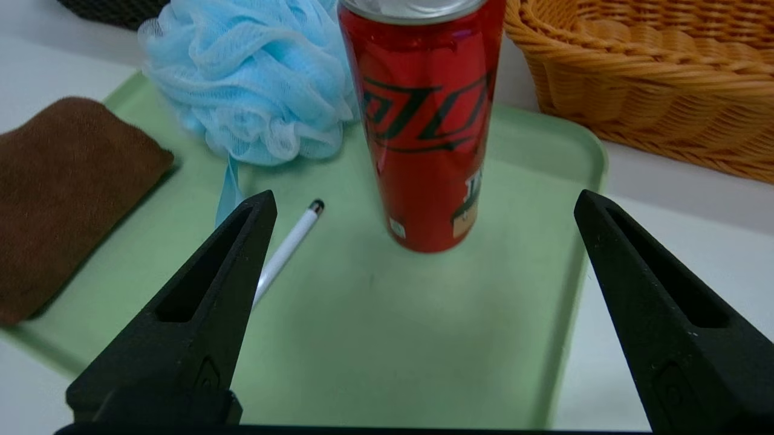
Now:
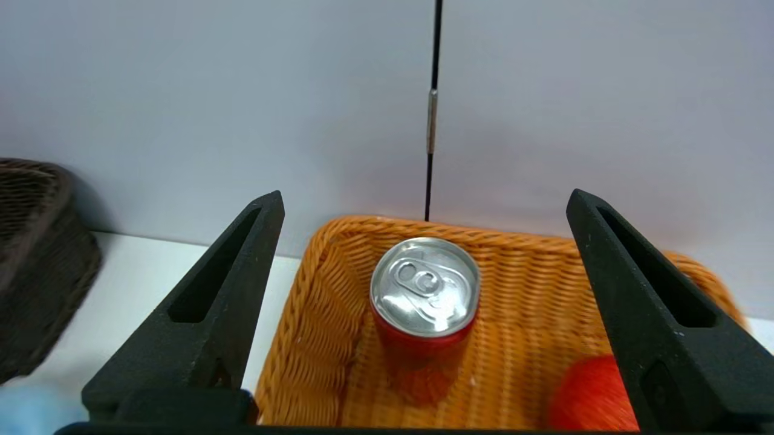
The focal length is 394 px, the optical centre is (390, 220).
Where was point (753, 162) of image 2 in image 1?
out of view
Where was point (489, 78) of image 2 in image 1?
out of view
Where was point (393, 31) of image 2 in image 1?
out of view
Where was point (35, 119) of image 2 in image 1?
out of view
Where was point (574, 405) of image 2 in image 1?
out of view
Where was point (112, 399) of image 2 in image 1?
on the gripper
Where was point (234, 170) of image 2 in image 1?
out of view
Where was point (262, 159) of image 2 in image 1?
out of view
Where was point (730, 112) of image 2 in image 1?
out of view
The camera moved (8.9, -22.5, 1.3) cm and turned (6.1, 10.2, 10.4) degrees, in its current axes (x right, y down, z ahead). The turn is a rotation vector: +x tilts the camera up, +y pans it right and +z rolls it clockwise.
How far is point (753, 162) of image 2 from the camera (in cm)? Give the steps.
In image 1: out of view, so can't triangulate
Depth ≈ 23.7 cm
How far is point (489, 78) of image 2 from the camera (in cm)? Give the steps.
In image 1: out of view, so can't triangulate
Depth ≈ 22.2 cm
